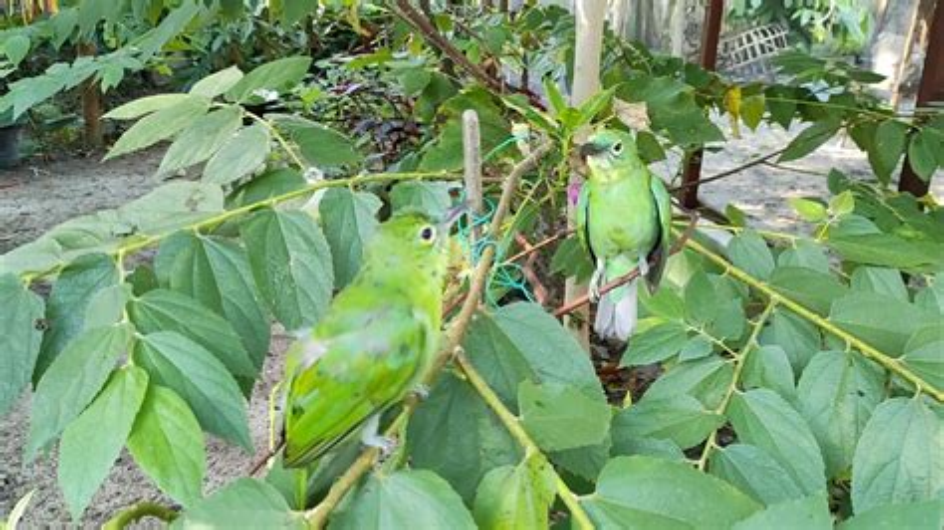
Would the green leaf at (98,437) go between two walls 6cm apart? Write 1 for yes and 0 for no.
1

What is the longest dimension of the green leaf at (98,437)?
9.0cm.

